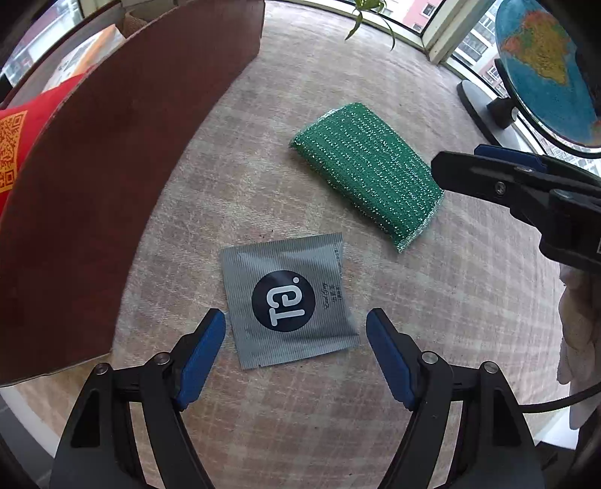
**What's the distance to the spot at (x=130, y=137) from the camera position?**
It's about 82 mm away.

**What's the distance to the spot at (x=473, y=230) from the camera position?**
It's about 182 mm away.

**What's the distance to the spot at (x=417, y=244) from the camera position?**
It's about 164 mm away.

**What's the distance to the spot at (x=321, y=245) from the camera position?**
It's about 141 mm away.

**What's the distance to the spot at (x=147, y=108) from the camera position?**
It's about 83 mm away.

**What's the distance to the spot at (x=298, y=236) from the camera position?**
It's about 148 mm away.

